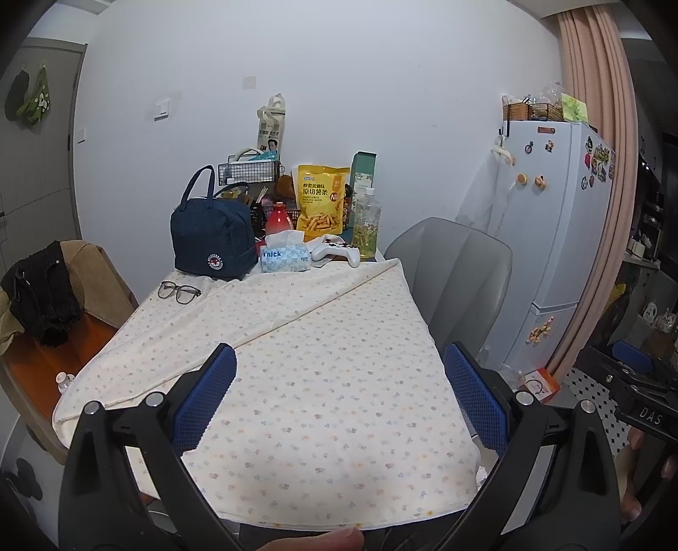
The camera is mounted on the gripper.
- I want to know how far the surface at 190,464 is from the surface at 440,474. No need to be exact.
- 32 centimeters
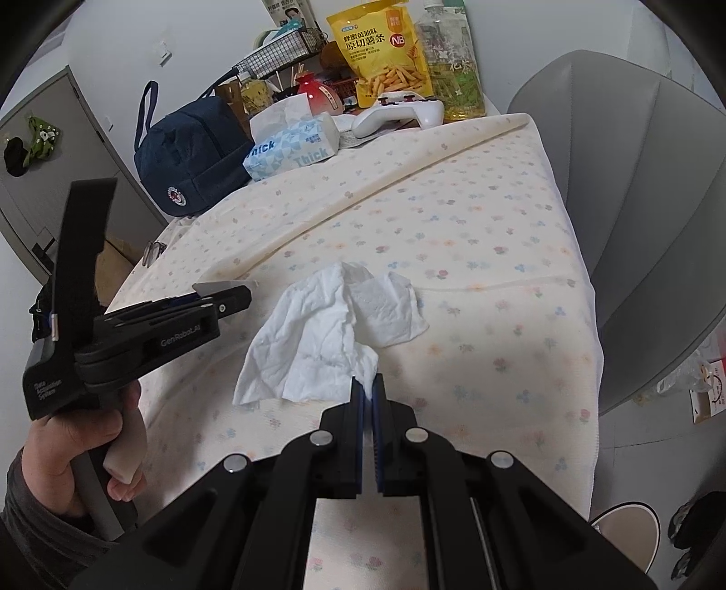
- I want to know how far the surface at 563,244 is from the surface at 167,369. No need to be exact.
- 35 centimeters
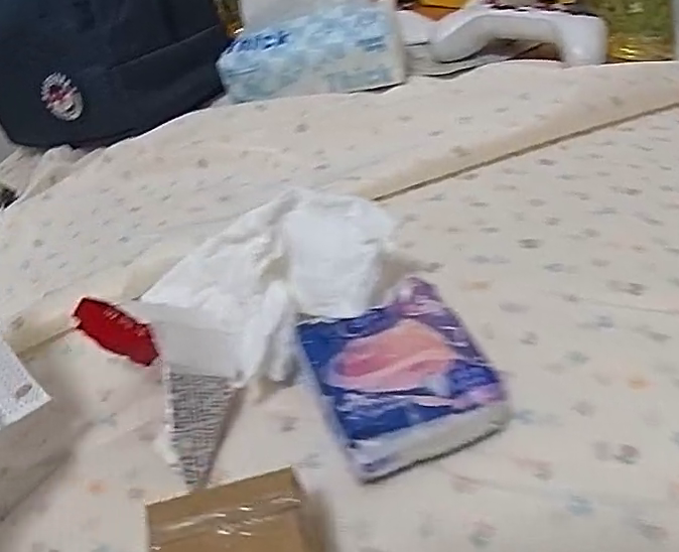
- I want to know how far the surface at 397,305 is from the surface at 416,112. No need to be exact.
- 21 centimeters
